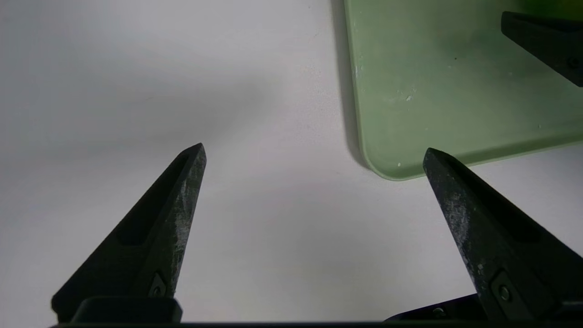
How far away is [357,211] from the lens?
0.25 m

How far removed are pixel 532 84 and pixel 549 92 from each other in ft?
0.06

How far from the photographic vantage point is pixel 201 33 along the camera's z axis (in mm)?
200

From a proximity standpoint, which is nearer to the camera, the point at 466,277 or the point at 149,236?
the point at 149,236

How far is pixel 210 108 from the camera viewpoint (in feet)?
0.70

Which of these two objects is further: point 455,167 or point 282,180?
point 282,180

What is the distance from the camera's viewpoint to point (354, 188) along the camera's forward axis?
0.24 meters

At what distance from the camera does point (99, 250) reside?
0.233 feet

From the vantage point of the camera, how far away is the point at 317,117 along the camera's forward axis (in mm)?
225

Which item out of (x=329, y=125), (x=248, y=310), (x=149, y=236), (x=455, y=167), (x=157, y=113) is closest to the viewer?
(x=149, y=236)

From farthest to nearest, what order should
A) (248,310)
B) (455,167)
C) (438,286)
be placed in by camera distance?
1. (438,286)
2. (248,310)
3. (455,167)

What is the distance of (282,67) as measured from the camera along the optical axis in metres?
0.21

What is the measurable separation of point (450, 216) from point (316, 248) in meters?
0.16

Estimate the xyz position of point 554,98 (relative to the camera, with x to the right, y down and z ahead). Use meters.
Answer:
(0.226, -0.058, 0.249)

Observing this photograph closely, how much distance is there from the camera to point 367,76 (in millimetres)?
221

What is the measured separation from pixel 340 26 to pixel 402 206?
6.11 inches

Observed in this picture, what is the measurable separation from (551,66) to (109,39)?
28.1cm

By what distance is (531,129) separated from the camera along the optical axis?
0.25 m

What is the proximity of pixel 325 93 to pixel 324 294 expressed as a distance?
6.92 inches

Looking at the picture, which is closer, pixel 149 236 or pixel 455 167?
pixel 149 236

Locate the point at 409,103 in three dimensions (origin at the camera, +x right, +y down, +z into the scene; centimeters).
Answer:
(9.3, -4.9, 23.1)

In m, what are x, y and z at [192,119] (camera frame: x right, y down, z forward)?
(-0.071, -0.033, 0.212)

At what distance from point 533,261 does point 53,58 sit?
0.26 metres
